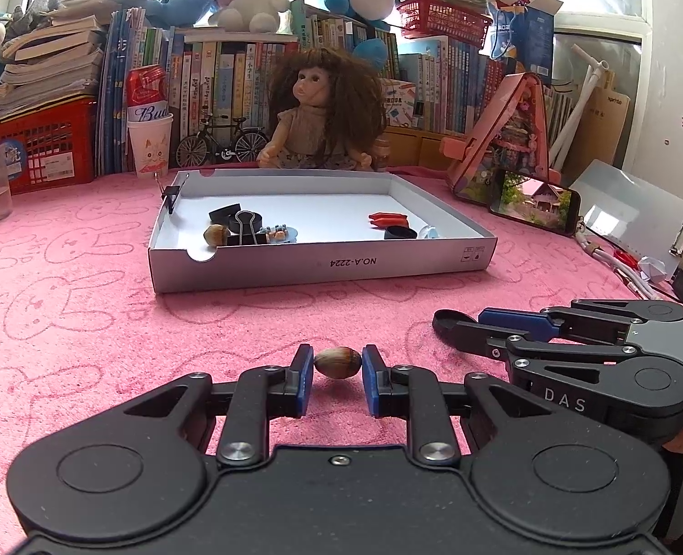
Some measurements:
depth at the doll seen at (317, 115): 0.492 m.
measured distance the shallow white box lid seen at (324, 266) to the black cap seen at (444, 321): 0.094 m.
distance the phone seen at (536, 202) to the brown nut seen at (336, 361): 0.483 m.
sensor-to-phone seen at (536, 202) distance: 0.479 m.
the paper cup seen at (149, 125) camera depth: 0.406 m.
